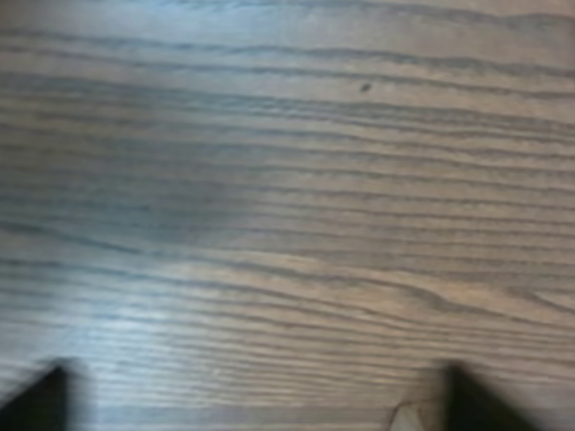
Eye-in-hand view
Query: Estimate the distance from the camera to the point at (285, 189). I need it in millimetres.
Result: 176 mm.
Query: Depth comparison between the point at (450, 155) and the point at (403, 363): which is farther?
Result: The point at (403, 363).
Query: How much more distant than the point at (255, 228) is the point at (467, 341) (millimetres)?
Result: 72 mm.
Query: Please report the distance between the lens and the point at (258, 133). I need it in millimetres.
Result: 163 mm.
Query: camera to the point at (275, 177) distance pls
I need it in millimetres.
Result: 173 mm.
Query: Kindly provide the distance between the point at (403, 363) and the point at (275, 177). I need it in millimetres.
Result: 120 mm.
